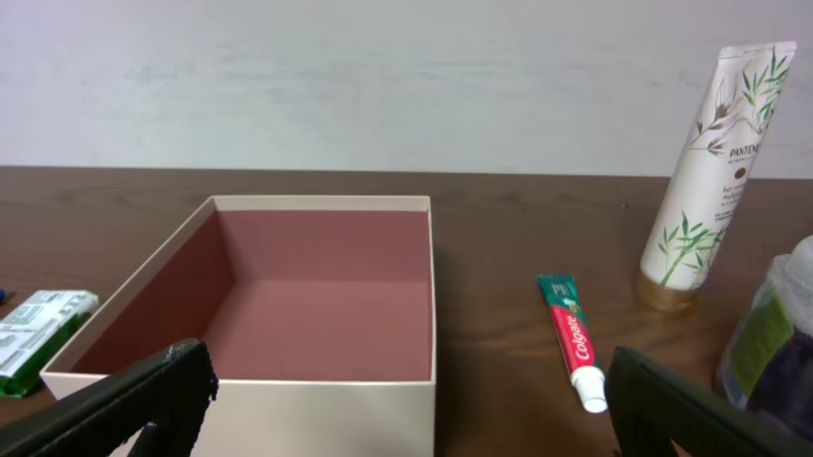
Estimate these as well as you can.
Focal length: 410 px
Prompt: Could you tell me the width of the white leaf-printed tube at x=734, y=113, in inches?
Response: Best guess: 2 inches.

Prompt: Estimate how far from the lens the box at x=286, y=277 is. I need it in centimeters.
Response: Its depth is about 40 centimeters.

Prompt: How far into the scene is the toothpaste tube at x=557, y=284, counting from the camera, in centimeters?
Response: I'd estimate 37 centimeters.

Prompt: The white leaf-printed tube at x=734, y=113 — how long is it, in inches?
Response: around 8 inches

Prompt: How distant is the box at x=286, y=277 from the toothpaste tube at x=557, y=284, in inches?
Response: Looks like 10 inches.

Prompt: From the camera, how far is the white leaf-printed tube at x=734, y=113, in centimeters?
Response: About 27 centimeters from the camera.

